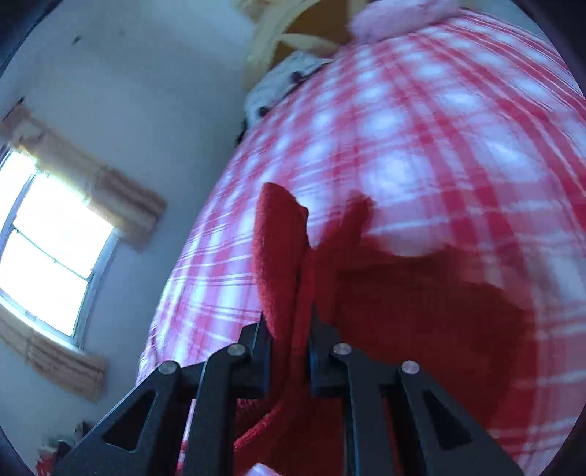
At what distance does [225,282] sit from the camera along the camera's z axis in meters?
0.385

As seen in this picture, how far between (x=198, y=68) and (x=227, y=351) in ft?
6.162

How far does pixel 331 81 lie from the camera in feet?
1.970

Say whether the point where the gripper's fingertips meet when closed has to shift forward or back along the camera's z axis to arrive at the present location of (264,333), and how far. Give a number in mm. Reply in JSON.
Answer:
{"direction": "back", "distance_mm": 41}

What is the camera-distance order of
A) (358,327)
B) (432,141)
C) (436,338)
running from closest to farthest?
(436,338) → (358,327) → (432,141)

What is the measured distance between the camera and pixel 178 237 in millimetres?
1398

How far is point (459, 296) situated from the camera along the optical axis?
129 mm

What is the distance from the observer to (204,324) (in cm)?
36.4

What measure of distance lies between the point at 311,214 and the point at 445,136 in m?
0.222

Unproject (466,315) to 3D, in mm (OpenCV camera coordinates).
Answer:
(129, 46, 118)

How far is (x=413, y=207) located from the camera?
201 mm

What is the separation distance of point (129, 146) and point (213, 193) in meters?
1.012

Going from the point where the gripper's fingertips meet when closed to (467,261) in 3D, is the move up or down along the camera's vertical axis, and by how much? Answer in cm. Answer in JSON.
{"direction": "up", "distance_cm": 2.9}

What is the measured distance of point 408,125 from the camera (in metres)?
0.258

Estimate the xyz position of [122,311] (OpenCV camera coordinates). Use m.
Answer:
(-1.058, 0.383, 1.123)

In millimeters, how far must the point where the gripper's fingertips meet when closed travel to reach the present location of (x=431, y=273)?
120

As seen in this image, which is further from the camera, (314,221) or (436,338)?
(314,221)

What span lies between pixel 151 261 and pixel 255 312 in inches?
51.15

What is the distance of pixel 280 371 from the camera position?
0.081 meters

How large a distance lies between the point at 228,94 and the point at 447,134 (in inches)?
65.51

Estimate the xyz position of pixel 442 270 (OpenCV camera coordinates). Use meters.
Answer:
(0.126, 0.015, 0.148)

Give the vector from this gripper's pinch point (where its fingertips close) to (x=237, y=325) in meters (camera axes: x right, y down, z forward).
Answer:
(-0.070, 0.067, 0.170)

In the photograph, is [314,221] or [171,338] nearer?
[314,221]

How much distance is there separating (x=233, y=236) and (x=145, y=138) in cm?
141.7

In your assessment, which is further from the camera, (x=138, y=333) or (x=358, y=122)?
(x=138, y=333)

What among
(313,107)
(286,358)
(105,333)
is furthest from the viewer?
(105,333)

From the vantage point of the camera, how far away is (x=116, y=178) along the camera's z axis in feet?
3.448
